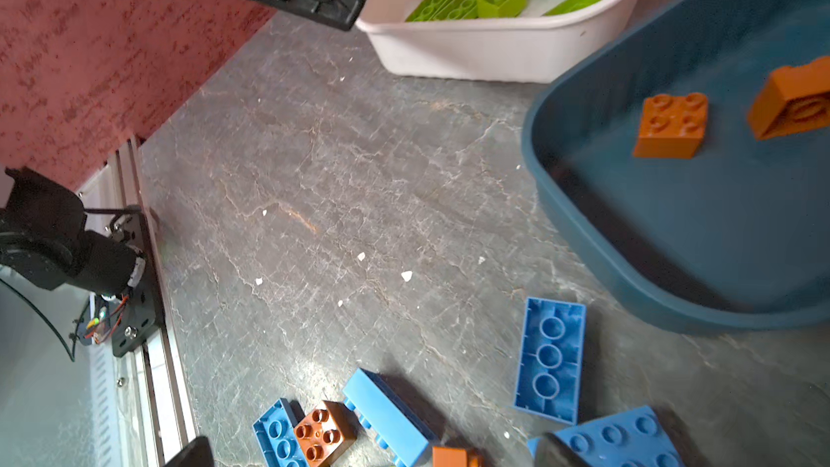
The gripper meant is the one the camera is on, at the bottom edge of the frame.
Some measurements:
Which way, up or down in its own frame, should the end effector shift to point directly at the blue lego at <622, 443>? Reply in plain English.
In the tool frame, pointing straight at the blue lego at <622, 443> requires the gripper to move down.
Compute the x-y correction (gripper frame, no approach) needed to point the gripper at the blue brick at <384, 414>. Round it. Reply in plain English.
The alignment correction needed for the blue brick at <384, 414> in the tool frame is 1cm right and 9cm down.
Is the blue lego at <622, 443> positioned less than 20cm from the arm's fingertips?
Yes
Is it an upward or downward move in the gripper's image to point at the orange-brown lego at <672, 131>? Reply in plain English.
To be aimed dead at the orange-brown lego at <672, 131>, I should move in my camera view up.
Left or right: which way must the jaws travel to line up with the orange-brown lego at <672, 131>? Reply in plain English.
Compared with the jaws, the orange-brown lego at <672, 131> is off to the right.
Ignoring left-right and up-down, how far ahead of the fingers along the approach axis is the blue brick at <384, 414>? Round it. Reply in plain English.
The along-axis distance from the fingertips to the blue brick at <384, 414> works out to 9cm.
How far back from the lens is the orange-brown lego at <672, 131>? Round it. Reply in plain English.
The orange-brown lego at <672, 131> appears at a camera distance of 21cm.
